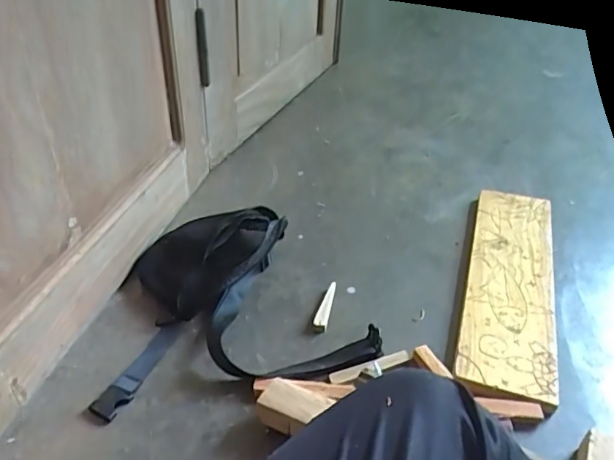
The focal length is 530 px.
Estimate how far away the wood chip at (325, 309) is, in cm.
69.2
